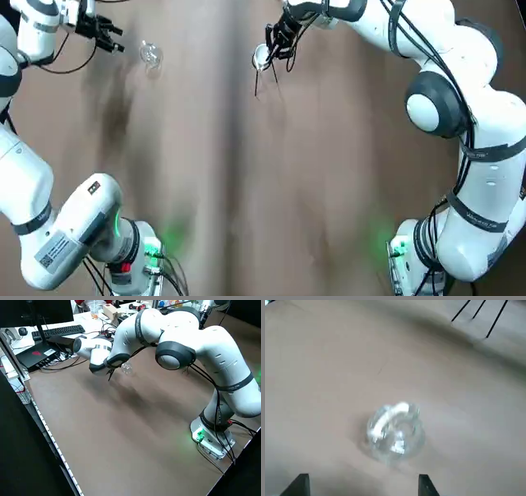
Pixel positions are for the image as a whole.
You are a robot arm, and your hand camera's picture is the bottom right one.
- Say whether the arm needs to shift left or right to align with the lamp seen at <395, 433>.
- right
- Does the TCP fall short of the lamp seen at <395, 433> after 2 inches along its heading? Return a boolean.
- true
